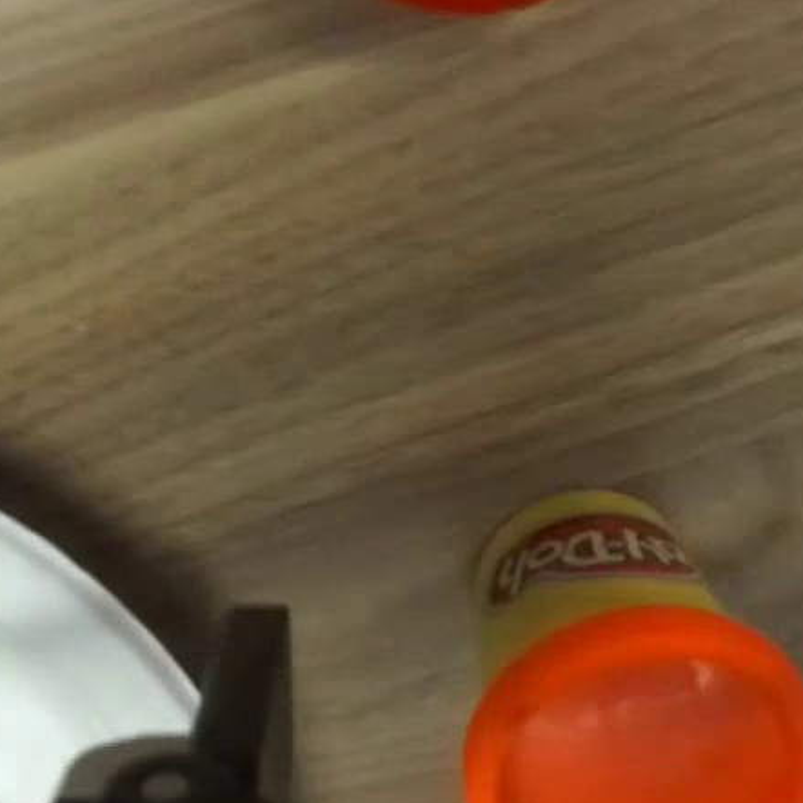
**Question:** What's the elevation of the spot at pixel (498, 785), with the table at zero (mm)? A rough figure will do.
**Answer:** 52 mm

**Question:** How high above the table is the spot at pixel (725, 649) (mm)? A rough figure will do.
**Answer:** 50 mm

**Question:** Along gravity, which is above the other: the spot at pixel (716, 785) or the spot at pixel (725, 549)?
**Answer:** The spot at pixel (716, 785)

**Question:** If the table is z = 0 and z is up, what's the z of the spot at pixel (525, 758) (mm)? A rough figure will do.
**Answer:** 51 mm

